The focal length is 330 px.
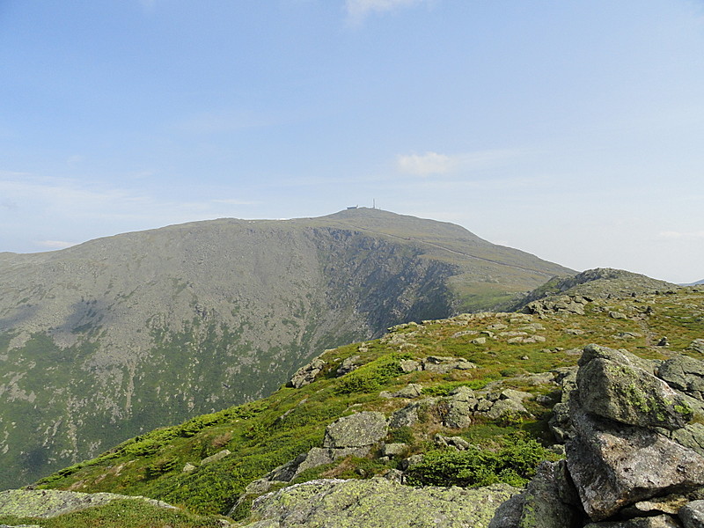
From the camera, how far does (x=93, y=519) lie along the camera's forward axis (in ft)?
52.2

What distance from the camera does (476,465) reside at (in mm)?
16891

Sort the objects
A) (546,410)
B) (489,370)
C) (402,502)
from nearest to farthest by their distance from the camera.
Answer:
(402,502), (546,410), (489,370)

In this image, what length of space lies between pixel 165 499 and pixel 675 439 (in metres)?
30.0

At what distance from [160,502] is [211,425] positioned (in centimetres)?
3750

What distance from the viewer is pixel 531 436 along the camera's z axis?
21531 mm

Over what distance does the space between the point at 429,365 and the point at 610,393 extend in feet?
119

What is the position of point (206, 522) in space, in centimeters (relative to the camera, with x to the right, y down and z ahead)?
(-675, 1197, 1541)

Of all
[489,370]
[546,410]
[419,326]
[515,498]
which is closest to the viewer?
[515,498]

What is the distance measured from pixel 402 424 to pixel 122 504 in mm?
17722

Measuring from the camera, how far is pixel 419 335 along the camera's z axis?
226 feet

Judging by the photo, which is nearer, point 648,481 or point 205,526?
point 648,481

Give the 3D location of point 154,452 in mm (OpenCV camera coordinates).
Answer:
(-27666, 26433, 46562)

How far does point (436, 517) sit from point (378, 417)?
13892mm

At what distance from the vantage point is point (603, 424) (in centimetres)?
951

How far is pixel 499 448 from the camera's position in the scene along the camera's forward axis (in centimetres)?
2050

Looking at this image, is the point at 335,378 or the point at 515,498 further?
the point at 335,378

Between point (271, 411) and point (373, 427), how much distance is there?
1105 inches

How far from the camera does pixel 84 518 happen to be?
52.2ft

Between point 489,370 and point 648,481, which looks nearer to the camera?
point 648,481

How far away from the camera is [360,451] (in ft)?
75.2

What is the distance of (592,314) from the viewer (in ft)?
228

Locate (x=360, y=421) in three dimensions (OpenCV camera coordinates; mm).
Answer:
(662, 12438, 26328)
